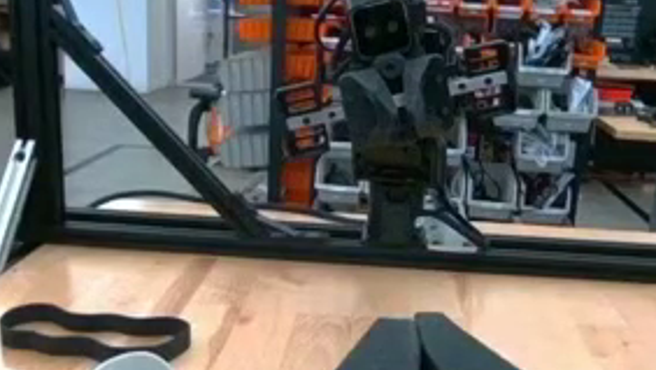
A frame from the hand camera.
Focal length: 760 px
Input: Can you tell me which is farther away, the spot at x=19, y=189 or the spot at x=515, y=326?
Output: spot at x=19, y=189
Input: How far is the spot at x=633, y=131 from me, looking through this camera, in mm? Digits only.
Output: 2150
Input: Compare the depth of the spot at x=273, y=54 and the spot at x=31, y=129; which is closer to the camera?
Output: spot at x=31, y=129
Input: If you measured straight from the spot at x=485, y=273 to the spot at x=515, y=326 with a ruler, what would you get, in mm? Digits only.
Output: 123
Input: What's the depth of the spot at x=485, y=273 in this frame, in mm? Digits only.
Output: 730
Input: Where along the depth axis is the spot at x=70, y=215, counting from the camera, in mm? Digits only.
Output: 796
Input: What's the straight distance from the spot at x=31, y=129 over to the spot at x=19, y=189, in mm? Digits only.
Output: 61
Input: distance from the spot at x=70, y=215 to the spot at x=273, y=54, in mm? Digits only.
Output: 1793
